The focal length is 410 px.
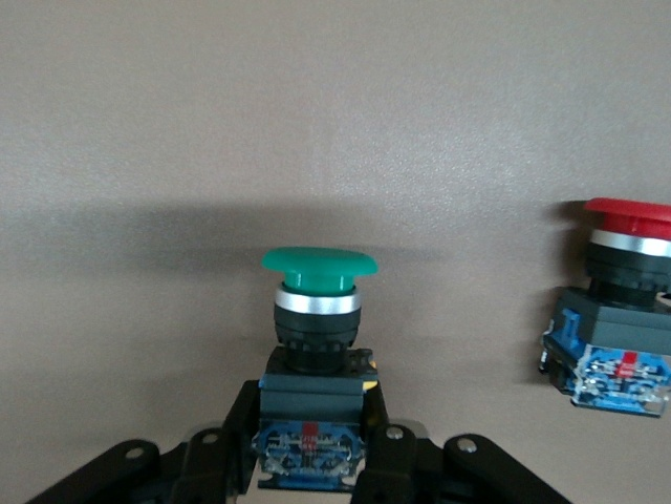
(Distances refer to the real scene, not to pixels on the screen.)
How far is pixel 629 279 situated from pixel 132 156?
7.59 inches

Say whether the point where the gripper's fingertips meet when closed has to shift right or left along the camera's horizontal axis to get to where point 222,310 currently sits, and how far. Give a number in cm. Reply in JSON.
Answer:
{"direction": "left", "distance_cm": 3.7}

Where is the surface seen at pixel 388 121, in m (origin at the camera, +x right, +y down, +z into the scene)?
(0.020, -0.052, 0.159)

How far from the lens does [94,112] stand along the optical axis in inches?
6.27

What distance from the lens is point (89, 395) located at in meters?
0.17

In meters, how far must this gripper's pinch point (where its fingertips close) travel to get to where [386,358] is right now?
0.04

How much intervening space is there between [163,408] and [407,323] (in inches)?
4.42

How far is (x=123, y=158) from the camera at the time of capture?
16.2 centimetres

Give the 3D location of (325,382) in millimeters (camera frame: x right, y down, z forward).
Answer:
(-4, 42, 133)

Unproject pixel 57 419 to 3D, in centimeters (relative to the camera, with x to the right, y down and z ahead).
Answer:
(-12.3, 7.3, 17.6)

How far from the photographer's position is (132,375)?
17.4cm

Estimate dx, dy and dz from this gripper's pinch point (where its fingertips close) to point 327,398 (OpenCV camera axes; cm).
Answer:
(0.7, -1.2, -3.1)

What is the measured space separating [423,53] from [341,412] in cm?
13.5

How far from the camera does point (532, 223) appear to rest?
164 mm

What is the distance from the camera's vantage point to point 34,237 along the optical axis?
0.17m

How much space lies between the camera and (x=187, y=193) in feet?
0.54

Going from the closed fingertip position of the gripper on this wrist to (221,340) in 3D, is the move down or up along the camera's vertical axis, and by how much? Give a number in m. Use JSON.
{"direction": "up", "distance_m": 0.023}

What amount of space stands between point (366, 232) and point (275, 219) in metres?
0.04

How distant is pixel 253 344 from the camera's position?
172mm

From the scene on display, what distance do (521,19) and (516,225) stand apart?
0.259 feet

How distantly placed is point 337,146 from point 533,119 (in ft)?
0.26

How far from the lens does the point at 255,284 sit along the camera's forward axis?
0.17 meters
